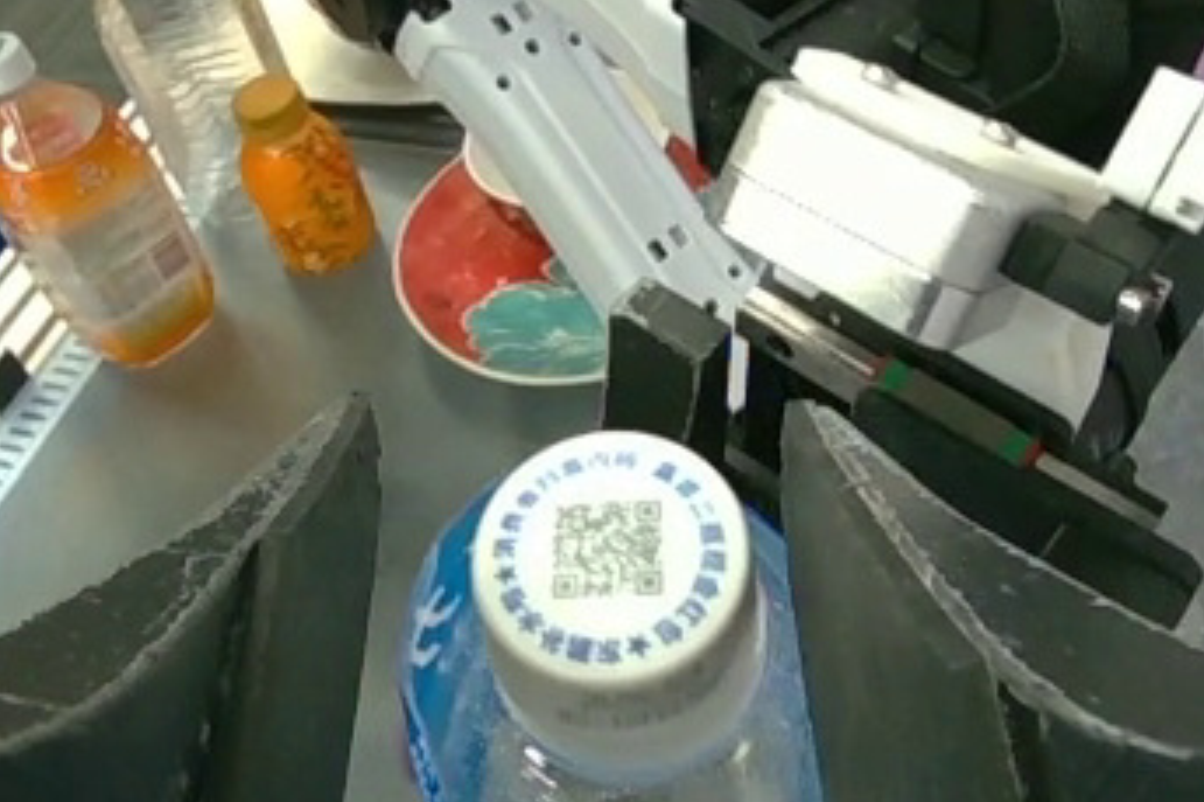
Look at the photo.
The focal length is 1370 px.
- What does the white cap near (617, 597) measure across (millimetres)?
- That'd be about 27 mm.
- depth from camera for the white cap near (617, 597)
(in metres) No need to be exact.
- About 0.13 m from the camera.
